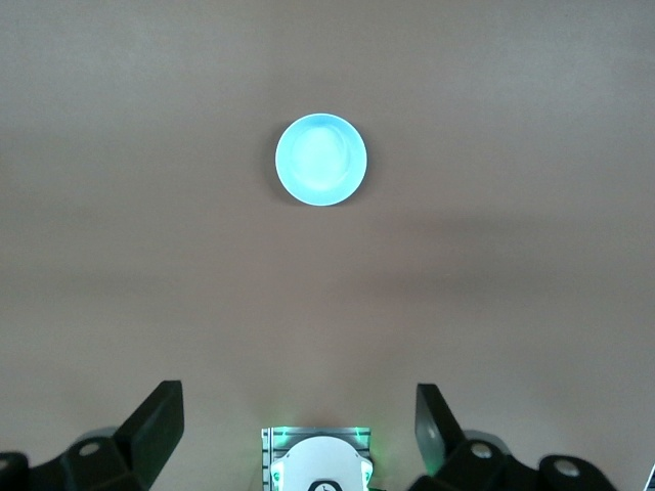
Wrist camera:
Depth to point (x=455, y=64), please. Answer: That's 21.0 in.
Depth to point (x=265, y=328), please. Answer: That's 25.2 in.
Depth to point (x=243, y=118), please. Answer: That's 21.3 in.
Depth to point (x=461, y=373), please. Answer: That's 27.0 in.
Depth to point (x=468, y=329), please. Answer: That's 25.9 in.
